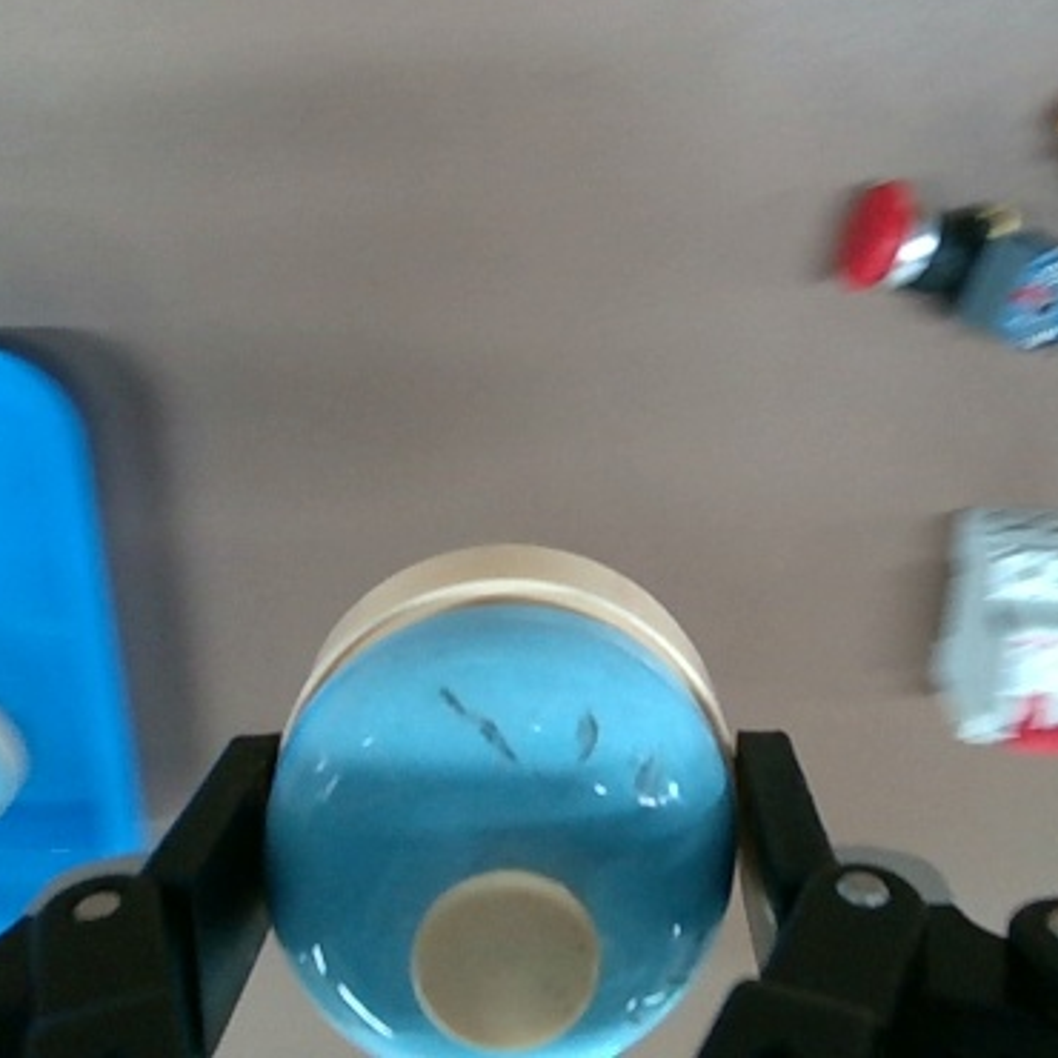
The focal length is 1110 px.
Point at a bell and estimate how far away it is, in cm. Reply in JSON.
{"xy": [498, 842], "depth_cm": 11.9}
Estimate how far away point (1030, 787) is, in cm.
46.0
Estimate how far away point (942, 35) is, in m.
0.368
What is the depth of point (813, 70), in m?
0.373
